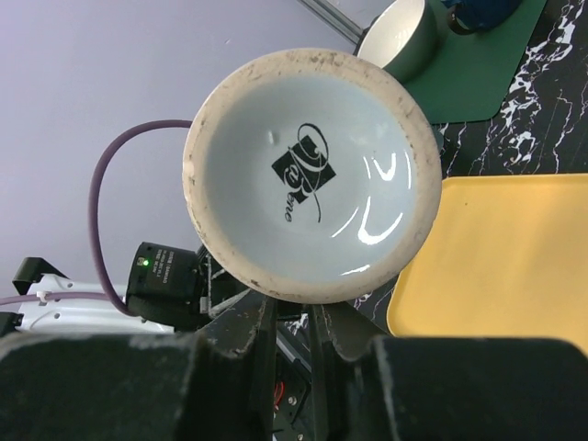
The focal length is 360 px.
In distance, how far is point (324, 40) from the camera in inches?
34.93

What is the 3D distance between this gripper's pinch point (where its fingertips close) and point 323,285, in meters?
0.039

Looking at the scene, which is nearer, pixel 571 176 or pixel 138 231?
pixel 571 176

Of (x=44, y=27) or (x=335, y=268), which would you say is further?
(x=44, y=27)

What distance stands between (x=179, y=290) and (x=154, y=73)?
616mm

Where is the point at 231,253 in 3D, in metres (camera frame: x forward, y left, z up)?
(0.108, 0.020, -0.009)

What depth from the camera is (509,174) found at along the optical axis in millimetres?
418

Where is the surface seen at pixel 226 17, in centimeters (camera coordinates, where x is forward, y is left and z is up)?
(78.0, 15.6, 45.2)

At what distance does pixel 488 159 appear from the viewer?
0.450 metres

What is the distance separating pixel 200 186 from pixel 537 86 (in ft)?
1.568

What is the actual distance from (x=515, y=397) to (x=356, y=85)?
94mm

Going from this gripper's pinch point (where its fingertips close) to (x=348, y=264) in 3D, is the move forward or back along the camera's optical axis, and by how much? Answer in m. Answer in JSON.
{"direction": "back", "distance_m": 0.036}

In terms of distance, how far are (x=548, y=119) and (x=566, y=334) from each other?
23.8 centimetres

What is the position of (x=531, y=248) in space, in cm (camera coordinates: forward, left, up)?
(36.3, -23.8, -2.5)

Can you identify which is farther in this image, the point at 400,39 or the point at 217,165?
the point at 400,39

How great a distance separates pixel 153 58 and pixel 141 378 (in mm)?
836

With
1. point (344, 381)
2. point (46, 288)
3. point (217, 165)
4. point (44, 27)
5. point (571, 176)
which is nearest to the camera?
point (344, 381)

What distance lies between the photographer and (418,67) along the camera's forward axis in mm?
609

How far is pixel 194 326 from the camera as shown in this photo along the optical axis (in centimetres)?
31.6

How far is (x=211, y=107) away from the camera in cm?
10.5

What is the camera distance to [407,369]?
32 mm

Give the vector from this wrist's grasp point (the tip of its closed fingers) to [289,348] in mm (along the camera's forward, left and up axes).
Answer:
(500, 12, -205)

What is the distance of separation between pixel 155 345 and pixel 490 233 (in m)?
0.439

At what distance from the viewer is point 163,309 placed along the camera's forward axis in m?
0.293

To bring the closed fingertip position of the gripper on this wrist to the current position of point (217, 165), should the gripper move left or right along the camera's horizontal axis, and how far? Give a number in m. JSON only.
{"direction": "left", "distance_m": 0.023}

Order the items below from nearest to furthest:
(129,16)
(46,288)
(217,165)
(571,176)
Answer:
(217,165) → (571,176) → (46,288) → (129,16)

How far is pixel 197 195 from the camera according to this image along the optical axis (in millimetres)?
107
